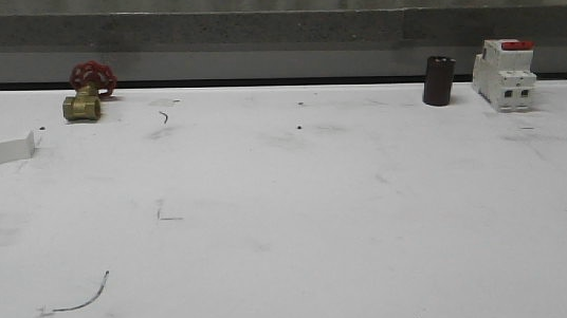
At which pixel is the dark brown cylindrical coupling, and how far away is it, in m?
(438, 81), 0.578 m
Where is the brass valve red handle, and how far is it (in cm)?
(90, 77), 60.0 cm
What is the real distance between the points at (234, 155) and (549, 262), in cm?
27.4
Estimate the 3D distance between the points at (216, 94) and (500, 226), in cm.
36.4
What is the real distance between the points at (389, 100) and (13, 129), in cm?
41.9
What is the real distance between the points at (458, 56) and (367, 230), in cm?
36.0
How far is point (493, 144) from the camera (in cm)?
51.0
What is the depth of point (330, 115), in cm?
57.5
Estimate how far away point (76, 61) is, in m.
0.655
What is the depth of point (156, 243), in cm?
37.5
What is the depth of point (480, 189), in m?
0.434
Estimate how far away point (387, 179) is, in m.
0.452
